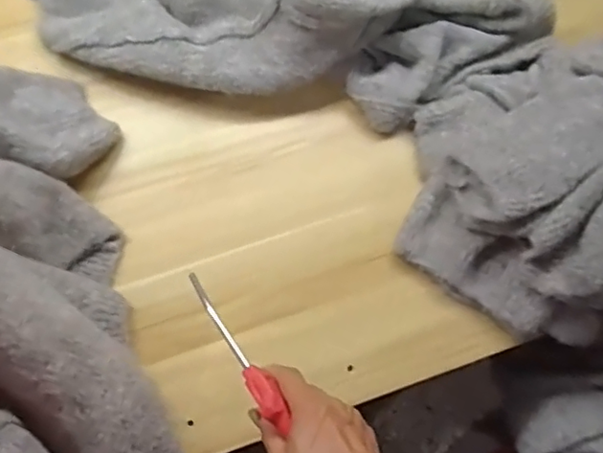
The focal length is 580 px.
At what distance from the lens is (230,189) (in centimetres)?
68.7

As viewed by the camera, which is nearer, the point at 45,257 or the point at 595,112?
the point at 45,257

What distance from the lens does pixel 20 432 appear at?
0.457m

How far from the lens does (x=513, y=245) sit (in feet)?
2.156

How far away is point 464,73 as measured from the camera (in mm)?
724

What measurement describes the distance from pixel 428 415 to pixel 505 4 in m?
0.942

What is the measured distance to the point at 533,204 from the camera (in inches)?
24.21

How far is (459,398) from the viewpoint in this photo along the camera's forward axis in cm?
137.2

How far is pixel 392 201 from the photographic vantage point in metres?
0.696

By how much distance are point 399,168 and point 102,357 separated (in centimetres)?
40.5

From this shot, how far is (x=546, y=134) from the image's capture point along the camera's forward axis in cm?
62.8

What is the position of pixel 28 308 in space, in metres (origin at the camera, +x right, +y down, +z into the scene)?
(-0.217, 0.065, 0.438)

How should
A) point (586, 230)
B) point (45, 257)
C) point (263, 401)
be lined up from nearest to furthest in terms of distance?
point (263, 401)
point (45, 257)
point (586, 230)

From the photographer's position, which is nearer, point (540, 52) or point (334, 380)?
point (334, 380)

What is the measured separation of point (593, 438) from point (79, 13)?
79.9cm

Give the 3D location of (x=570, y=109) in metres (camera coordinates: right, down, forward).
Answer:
(0.281, -0.125, 0.636)

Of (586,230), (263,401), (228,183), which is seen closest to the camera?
(263,401)

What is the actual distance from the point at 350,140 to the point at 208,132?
17.7cm

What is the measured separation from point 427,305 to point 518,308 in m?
0.093

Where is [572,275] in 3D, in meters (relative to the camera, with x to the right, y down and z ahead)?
(0.274, 0.048, 0.628)

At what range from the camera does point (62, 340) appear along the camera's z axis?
0.464m

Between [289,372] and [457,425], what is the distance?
1.008 metres
